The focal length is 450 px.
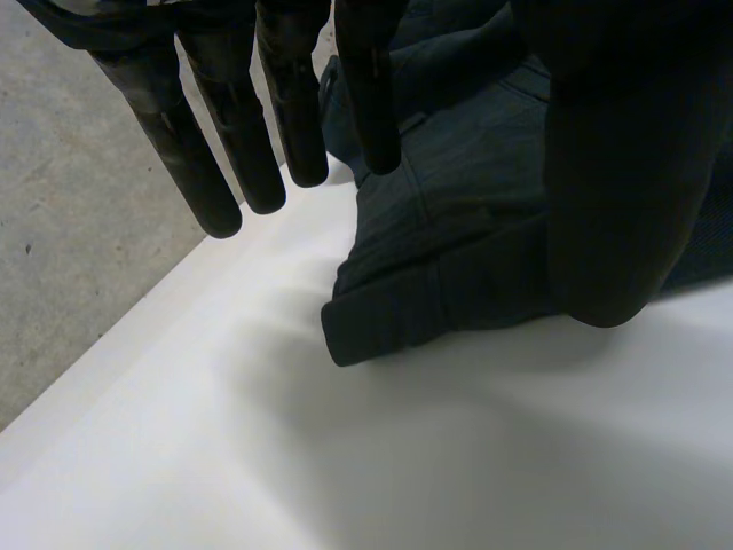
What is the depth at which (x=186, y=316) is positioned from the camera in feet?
1.155

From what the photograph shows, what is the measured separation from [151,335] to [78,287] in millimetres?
123

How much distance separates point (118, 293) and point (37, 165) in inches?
5.28

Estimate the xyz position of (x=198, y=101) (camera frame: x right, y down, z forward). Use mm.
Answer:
(-180, -189, 477)

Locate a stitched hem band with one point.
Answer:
(435,311)

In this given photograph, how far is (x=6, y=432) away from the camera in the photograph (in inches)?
15.17

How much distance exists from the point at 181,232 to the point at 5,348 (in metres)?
0.185

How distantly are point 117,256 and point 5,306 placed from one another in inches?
3.90

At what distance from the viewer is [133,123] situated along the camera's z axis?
44.5 cm

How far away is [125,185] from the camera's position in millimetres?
443

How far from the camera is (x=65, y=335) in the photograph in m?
0.419

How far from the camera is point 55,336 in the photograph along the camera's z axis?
0.415 meters

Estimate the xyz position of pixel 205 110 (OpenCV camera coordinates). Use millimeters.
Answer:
(-175, -181, 482)

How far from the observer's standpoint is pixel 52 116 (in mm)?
405

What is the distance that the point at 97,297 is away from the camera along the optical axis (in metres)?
0.434
